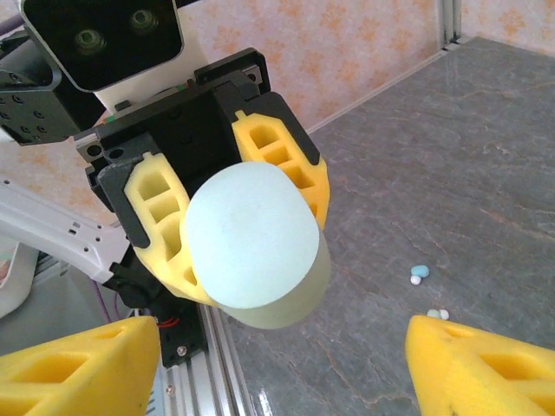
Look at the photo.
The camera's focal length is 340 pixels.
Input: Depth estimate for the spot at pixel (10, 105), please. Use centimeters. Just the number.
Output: 22.1
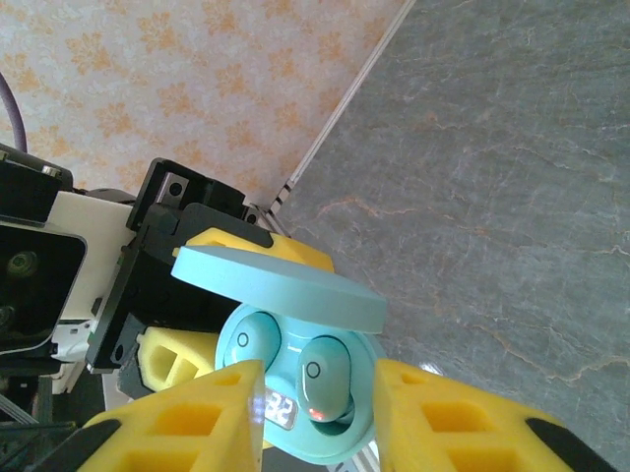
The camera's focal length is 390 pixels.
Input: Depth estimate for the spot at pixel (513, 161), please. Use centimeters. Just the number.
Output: 42.1
